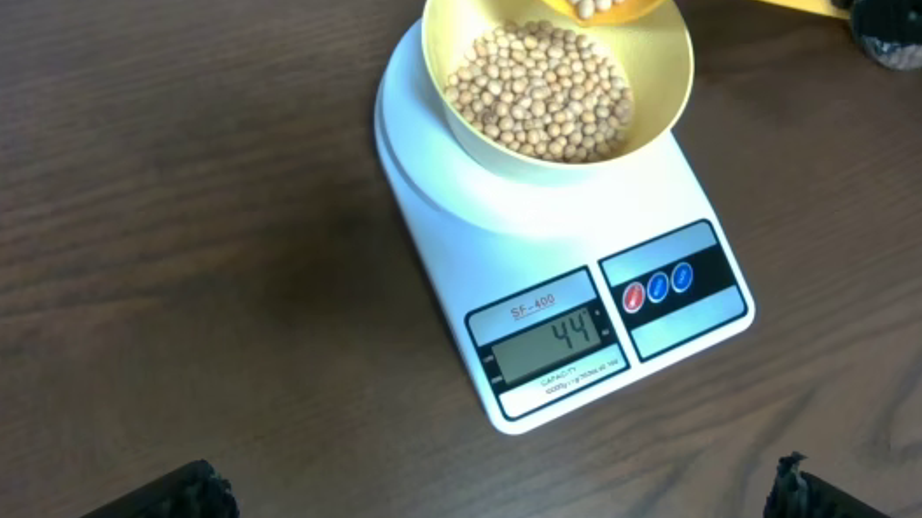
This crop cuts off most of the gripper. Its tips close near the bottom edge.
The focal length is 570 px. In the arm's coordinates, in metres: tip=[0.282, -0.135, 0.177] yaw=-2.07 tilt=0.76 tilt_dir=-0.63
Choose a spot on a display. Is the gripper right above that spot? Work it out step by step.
Display: at (565, 336)
Spot straight below the gripper: (452, 485)
Error right in the image ≈ 0.052 m
Error up in the image ≈ 0.070 m
Image right, in the arm's axes = (cos(yaw), sin(yaw)) = (cos(-2.07), sin(-2.07)) = (-0.479, -0.878)
Image up, in the arm's axes = (-sin(yaw), cos(yaw)) = (0.878, -0.479)
Move = error right × image right + error up × image up = 0.052 × (-0.479, -0.878) + 0.070 × (0.878, -0.479) = (0.037, -0.079) m
Goal = tip + move = (0.282, -0.135) + (0.037, -0.079) = (0.319, -0.214) m
Length of the move = √(0.037² + (-0.079)²) = 0.087 m
Lined up (within 0.02 m)? 0.087 ≥ 0.02, so no
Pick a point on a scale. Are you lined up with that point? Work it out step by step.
Scale: at (586, 275)
Spot straight below the gripper: (452, 485)
Error right in the image ≈ 0.061 m
Error up in the image ≈ 0.101 m
Image right, in the arm's axes = (cos(yaw), sin(yaw)) = (cos(-2.07), sin(-2.07)) = (-0.479, -0.878)
Image up, in the arm's axes = (-sin(yaw), cos(yaw)) = (0.878, -0.479)
Move = error right × image right + error up × image up = 0.061 × (-0.479, -0.878) + 0.101 × (0.878, -0.479) = (0.059, -0.102) m
Goal = tip + move = (0.282, -0.135) + (0.059, -0.102) = (0.341, -0.237) m
Length of the move = √(0.059² + (-0.102)²) = 0.118 m
Lined up (within 0.02 m)? 0.118 ≥ 0.02, so no
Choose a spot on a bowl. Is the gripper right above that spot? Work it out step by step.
Bowl: at (648, 42)
Spot straight below the gripper: (452, 485)
Error right in the image ≈ 0.083 m
Error up in the image ≈ 0.203 m
Image right, in the arm's axes = (cos(yaw), sin(yaw)) = (cos(-2.07), sin(-2.07)) = (-0.479, -0.878)
Image up, in the arm's axes = (-sin(yaw), cos(yaw)) = (0.878, -0.479)
Move = error right × image right + error up × image up = 0.083 × (-0.479, -0.878) + 0.203 × (0.878, -0.479) = (0.138, -0.170) m
Goal = tip + move = (0.282, -0.135) + (0.138, -0.170) = (0.420, -0.305) m
Length of the move = √(0.138² + (-0.170)²) = 0.219 m
Lined up (within 0.02 m)? 0.219 ≥ 0.02, so no
